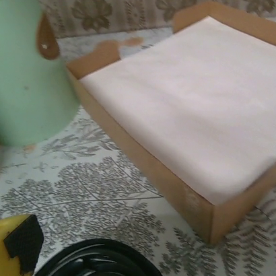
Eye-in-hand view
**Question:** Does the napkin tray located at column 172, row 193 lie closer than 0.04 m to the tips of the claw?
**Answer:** no

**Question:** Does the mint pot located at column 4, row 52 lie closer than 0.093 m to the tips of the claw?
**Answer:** no

